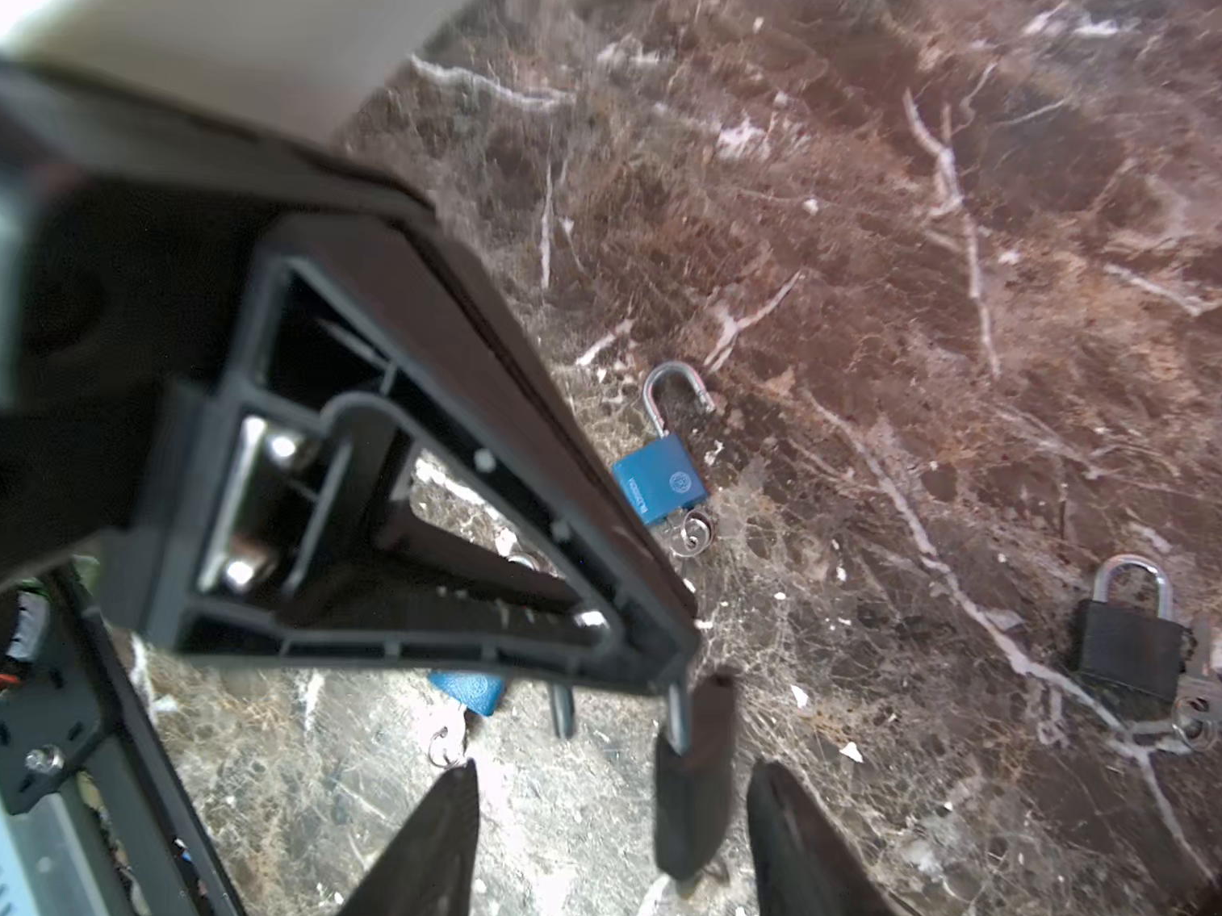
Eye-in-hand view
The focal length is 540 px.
To avoid crossing, the arm entering from the image's right edge should take which object, the dark padlock near 1130,643 or the blue padlock near 656,475? Answer in JSON.
Answer:
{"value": "the dark padlock"}
Which half of the picture (right or left) would you mask so that the dark padlock near 1130,643 stays visible? Answer in JSON.
Answer:
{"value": "left"}
